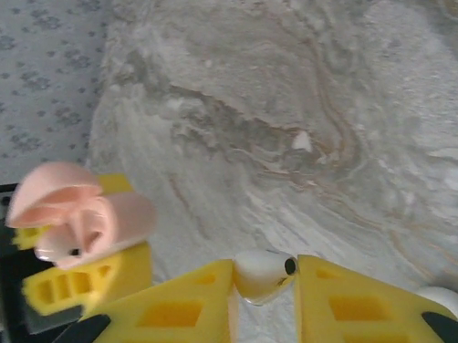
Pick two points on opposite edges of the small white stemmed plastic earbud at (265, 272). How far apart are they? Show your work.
Real span ≈ 1.4 cm
Opposite edges: (264, 304), (266, 250)
Span in pixels = sqrt((266 - 264)^2 + (304 - 250)^2) = 54 px
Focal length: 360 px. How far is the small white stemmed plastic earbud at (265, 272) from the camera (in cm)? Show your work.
Depth = focal length * real span / span in pixels = 360 * 1.4 / 54 = 9.3 cm
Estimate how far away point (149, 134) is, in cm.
51.9
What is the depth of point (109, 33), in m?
0.674
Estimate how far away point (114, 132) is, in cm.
61.1
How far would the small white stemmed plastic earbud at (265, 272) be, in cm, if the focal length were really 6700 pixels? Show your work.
Depth = focal length * real span / span in pixels = 6700 * 1.4 / 54 = 173.7 cm
